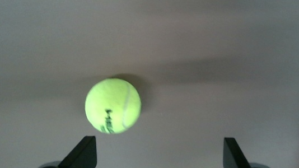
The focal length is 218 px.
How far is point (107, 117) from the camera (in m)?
0.241
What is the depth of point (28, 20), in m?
0.250
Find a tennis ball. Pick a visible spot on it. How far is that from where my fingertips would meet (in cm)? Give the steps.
Where the fingertips would meet: pixel (161, 142), depth ≈ 16.4 cm
Tennis ball: pixel (113, 106), depth ≈ 24.2 cm
Ahead = object depth - fingertip depth = 24.2 - 16.4 = 7.8 cm
Right of the fingertips ≈ -5.9 cm
Down from the fingertips ≈ -1.2 cm
Straight-line distance = √(ahead² + right² + down²) = √(7.8² + (-5.9)² + (-1.2)²) = 9.9 cm
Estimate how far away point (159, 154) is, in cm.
35.5
